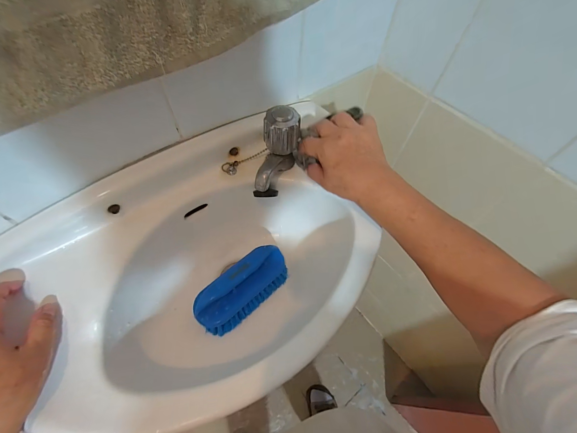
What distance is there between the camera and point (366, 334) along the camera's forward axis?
4.038 ft

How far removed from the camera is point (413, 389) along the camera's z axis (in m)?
1.08

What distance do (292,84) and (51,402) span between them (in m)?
0.46

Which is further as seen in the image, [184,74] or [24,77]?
[184,74]

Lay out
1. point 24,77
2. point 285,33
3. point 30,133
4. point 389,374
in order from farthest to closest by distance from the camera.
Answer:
point 389,374, point 285,33, point 30,133, point 24,77

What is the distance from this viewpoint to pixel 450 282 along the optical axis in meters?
0.28

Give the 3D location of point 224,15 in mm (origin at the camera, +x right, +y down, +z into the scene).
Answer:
(-57, -177, 240)

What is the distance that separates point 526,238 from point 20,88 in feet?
2.08

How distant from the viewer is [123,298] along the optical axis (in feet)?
1.06

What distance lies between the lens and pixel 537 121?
0.38 m

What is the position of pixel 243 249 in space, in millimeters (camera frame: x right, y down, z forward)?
(-75, 56, 455)

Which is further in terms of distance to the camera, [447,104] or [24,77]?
[447,104]

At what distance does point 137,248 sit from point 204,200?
0.352 feet

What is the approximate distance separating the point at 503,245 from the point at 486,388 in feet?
0.97

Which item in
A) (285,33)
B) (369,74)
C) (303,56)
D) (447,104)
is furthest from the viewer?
(369,74)

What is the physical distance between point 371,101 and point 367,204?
0.34 meters

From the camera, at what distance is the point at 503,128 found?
0.42m

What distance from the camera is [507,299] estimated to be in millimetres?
245

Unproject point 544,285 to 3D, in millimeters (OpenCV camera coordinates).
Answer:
(236, 64, 251)

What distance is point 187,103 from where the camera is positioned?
13.11 inches

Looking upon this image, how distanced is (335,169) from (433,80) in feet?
0.92

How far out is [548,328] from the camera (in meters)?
0.21

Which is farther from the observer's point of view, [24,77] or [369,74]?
[369,74]
